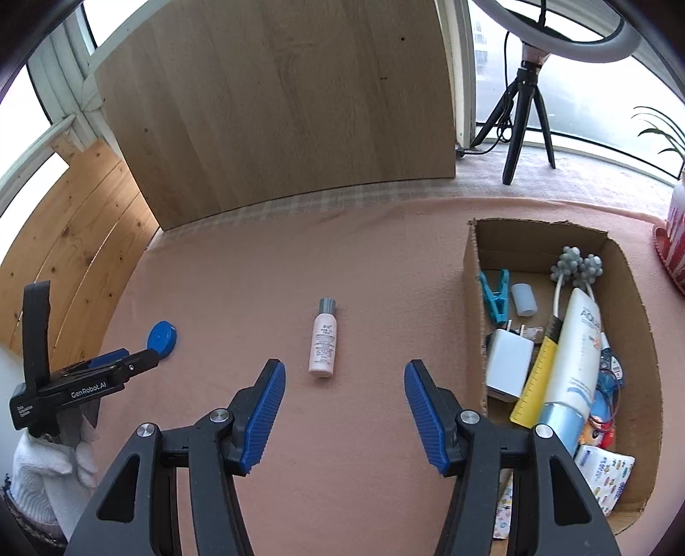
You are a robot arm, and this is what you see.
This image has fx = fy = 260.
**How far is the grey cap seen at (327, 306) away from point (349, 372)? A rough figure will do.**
Straight line: 6 centimetres.

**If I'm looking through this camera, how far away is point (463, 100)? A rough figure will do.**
The camera is 29 centimetres from point (463, 100).

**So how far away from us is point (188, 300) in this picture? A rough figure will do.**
Close to 31 centimetres.

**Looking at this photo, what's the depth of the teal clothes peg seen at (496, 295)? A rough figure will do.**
20 centimetres or so.

